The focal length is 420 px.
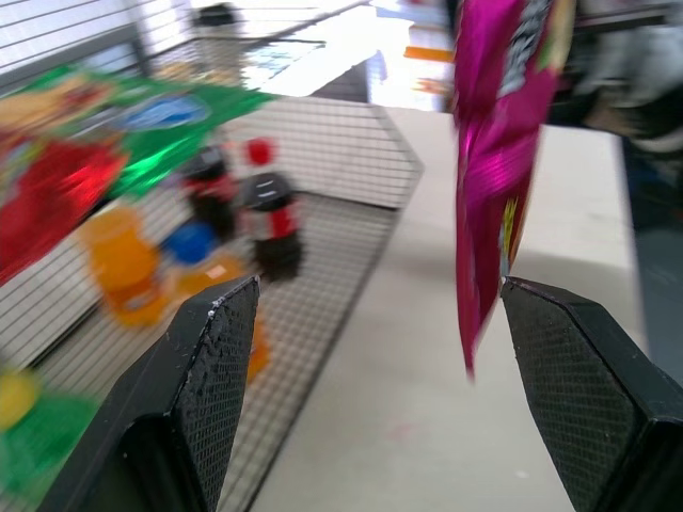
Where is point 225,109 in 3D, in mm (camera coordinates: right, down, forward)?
(-77, -99, 281)

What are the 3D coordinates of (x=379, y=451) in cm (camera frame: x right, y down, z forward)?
(3.0, 15.0, 32.4)

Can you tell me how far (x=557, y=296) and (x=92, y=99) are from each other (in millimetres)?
334

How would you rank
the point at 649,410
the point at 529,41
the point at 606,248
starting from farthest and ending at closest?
the point at 606,248 > the point at 529,41 > the point at 649,410

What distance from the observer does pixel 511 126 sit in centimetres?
13.6

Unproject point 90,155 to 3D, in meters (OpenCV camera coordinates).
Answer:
(-0.122, -0.050, 0.204)

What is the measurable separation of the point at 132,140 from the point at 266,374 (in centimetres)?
22.9

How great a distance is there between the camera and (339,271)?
469mm

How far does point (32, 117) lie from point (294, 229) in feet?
0.742

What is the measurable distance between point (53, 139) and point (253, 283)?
0.179 metres

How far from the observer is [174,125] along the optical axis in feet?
0.832

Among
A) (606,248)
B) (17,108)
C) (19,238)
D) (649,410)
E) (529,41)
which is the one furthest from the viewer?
(606,248)

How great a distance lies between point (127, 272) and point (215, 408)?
0.350 metres

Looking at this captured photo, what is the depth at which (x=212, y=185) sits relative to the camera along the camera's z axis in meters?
0.454

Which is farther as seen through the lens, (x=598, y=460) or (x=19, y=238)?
(x=19, y=238)

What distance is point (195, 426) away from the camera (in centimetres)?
6.3

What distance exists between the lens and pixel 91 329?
0.414 metres

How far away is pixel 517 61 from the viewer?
0.432 feet

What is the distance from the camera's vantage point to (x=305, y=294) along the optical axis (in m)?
0.447

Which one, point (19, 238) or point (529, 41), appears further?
point (19, 238)

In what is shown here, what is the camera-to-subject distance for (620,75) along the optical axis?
12.42 inches

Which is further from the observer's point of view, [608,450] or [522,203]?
[522,203]

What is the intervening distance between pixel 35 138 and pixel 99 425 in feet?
0.697
